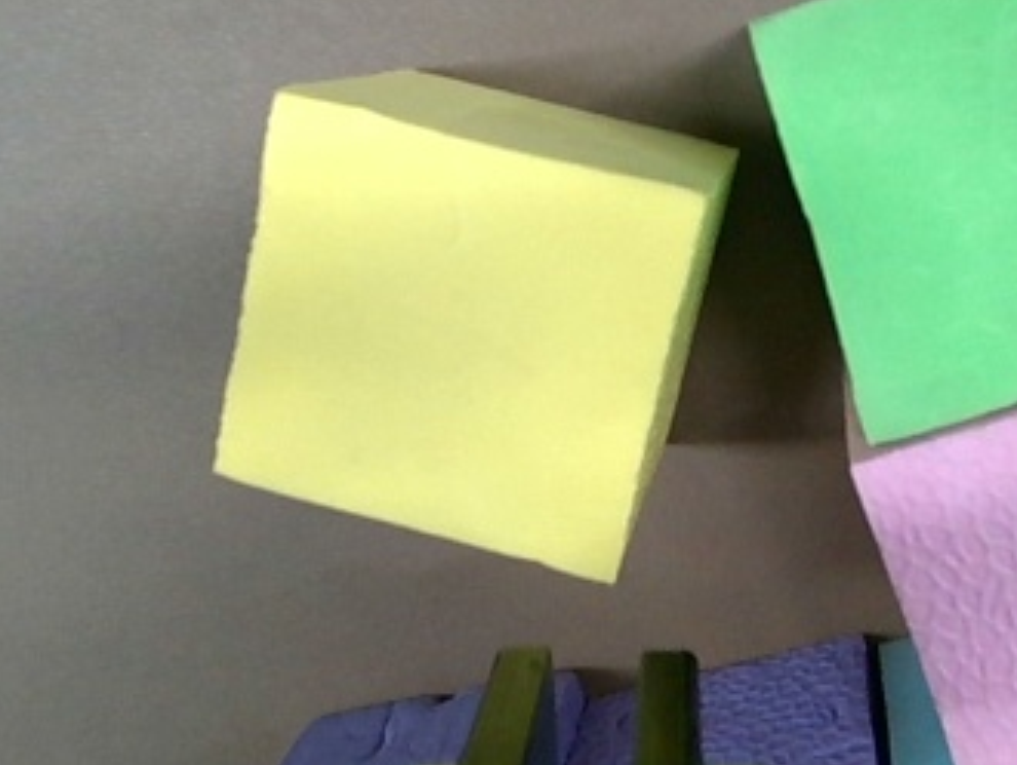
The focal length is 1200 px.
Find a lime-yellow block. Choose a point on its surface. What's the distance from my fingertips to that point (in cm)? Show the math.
Where the fingertips would meet: pixel (594, 714), depth ≈ 16.4 cm
Lime-yellow block: pixel (476, 260), depth ≈ 16.8 cm
Ahead = object depth - fingertip depth = 16.8 - 16.4 = 0.4 cm
Right of the fingertips ≈ -1.7 cm
Down from the fingertips ≈ -6.2 cm
Straight-line distance = √(ahead² + right² + down²) = √(0.4² + (-1.7)² + (-6.2)²) = 6.4 cm
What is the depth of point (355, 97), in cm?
17.4
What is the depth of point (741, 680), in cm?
23.6
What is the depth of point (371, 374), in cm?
17.4
